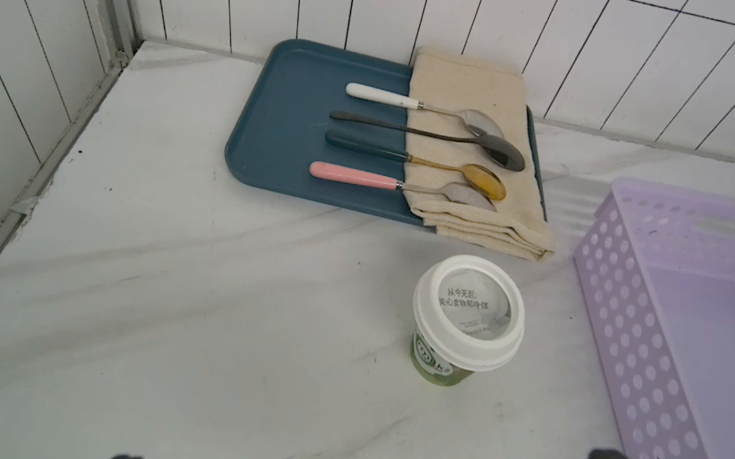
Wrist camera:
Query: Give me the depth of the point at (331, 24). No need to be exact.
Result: 517 millimetres
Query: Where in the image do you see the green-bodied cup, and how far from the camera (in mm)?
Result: (468, 312), 308 millimetres
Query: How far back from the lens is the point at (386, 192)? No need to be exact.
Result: 432 millimetres
